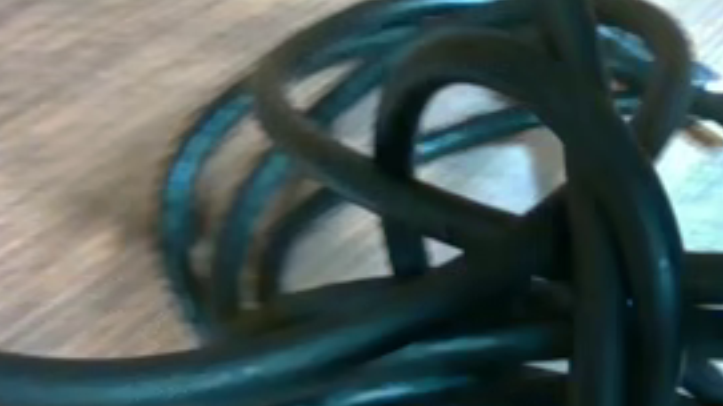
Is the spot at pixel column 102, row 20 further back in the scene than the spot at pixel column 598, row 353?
yes
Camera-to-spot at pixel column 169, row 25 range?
172 mm
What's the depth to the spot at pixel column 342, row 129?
177 mm
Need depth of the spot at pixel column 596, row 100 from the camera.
84 mm
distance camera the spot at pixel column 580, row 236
85 mm
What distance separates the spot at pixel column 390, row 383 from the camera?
104 mm
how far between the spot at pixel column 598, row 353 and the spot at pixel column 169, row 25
115 mm
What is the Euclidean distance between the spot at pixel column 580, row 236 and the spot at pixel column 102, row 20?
113 mm
